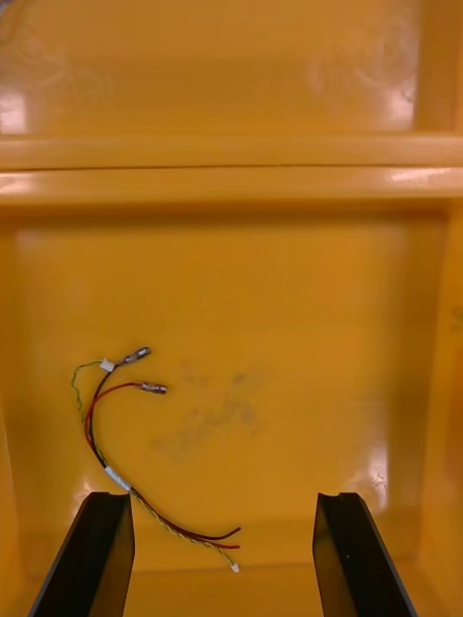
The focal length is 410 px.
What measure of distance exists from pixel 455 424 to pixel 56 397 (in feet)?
0.88

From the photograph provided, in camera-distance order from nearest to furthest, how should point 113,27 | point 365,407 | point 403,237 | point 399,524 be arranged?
point 113,27
point 403,237
point 365,407
point 399,524

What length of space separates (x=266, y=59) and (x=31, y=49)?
0.445ft

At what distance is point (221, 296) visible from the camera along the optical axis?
268 millimetres

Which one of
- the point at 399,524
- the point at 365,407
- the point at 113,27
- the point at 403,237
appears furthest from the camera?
the point at 399,524

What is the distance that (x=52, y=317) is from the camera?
263mm

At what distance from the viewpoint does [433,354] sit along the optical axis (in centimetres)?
28.7

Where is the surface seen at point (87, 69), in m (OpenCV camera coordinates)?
(-0.084, -0.139, 0.234)

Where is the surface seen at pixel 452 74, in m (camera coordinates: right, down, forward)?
(0.135, -0.143, 0.249)

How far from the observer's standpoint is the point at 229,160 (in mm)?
190

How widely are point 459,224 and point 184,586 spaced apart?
31.9cm

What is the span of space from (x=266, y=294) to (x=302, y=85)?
12.9 cm

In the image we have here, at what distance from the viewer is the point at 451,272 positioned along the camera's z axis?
0.27 m

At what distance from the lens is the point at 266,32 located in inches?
9.32

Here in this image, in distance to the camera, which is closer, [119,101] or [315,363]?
[119,101]

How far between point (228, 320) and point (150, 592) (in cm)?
20.9

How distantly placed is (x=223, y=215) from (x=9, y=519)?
26.2cm

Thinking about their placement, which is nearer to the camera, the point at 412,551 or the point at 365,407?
the point at 365,407

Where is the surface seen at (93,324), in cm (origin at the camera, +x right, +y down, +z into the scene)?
(-9.0, 1.0, 26.6)

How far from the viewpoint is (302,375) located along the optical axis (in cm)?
28.4

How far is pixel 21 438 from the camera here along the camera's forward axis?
279 millimetres

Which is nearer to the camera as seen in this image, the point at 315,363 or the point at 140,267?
the point at 140,267

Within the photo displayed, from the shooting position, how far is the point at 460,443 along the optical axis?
26.7cm
